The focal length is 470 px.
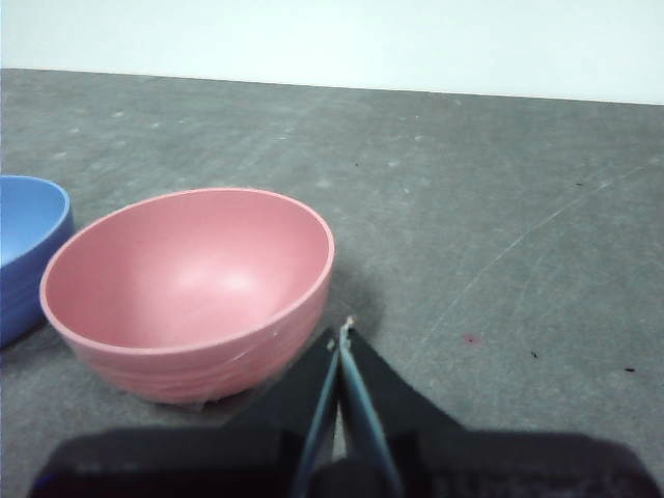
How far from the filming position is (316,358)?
0.352 feet

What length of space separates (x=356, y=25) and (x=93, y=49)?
1.575 feet

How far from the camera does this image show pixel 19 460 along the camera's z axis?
0.231 m

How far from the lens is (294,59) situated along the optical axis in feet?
2.508

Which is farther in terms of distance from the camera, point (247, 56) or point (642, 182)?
point (247, 56)

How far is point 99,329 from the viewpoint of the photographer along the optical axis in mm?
257

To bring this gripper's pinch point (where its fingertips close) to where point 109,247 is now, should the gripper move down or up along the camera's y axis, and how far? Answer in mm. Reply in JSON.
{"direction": "up", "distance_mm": 26}

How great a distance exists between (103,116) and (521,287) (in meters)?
0.595

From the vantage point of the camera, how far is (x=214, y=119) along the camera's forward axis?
63.8 cm

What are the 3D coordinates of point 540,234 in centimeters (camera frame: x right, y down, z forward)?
(16.6, -1.0, 38.9)

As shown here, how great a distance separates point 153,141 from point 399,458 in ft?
1.914

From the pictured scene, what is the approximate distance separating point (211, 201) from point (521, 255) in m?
0.237

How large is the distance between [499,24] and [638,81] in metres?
0.212

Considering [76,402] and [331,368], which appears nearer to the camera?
[331,368]

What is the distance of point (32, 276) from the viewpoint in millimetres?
270

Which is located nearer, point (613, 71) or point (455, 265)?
point (455, 265)

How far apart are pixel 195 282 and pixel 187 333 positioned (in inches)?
1.46

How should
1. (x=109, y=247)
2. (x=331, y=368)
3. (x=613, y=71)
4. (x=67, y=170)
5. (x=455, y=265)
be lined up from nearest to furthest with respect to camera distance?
(x=331, y=368)
(x=109, y=247)
(x=455, y=265)
(x=67, y=170)
(x=613, y=71)

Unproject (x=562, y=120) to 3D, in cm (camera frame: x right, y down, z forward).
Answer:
(29.0, -16.5, 61.3)

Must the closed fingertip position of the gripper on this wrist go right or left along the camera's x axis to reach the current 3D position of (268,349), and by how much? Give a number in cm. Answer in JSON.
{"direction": "left", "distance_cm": 3.3}

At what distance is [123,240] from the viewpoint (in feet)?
0.952

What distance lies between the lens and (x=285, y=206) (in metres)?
0.299

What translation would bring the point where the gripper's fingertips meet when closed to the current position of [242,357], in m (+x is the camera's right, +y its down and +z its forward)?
(-0.044, 0.023, 0.076)

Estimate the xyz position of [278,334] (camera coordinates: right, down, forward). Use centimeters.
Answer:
(-2.8, 4.0, 21.5)

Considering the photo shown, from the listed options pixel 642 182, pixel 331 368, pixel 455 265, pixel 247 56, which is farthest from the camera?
pixel 247 56

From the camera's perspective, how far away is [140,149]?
55.3 cm

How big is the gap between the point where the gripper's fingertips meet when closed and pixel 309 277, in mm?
148
